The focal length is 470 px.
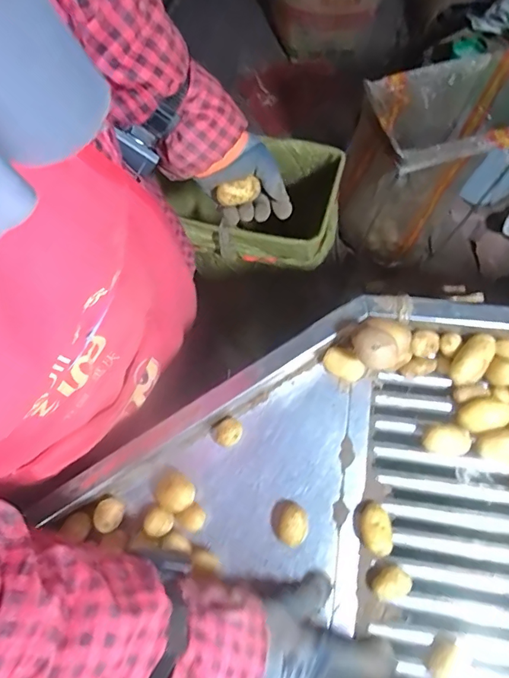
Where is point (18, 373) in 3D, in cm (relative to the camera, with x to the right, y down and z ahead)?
(-13.5, 2.0, 26.6)

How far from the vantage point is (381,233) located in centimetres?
127.5

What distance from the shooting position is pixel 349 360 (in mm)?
553

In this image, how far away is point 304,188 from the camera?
94.0 cm

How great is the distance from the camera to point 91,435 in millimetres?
514

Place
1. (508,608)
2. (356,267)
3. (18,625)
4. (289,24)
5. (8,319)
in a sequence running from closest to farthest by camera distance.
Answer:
(8,319) < (18,625) < (508,608) < (356,267) < (289,24)

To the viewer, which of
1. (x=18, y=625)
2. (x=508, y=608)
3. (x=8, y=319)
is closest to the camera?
(x=8, y=319)

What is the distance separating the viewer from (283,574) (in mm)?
522

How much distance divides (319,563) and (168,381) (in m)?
0.901

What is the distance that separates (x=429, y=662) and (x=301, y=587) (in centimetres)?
14.9

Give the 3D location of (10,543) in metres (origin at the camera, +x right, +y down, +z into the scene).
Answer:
(-0.166, 0.140, 0.319)

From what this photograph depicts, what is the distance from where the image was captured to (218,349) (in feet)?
4.492

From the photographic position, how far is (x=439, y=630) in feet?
1.633

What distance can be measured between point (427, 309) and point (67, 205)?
1.386 feet

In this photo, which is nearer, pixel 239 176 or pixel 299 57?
pixel 239 176

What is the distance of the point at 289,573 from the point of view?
1.713 ft

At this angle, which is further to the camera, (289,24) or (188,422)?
(289,24)

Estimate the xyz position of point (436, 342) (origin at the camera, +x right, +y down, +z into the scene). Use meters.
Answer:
(0.218, 0.005, 0.561)

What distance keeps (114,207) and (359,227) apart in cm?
113.3

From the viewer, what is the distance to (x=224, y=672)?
0.384 meters

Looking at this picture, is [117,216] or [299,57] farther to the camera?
[299,57]

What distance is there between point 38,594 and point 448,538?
0.426 m

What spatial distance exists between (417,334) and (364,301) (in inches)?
3.00
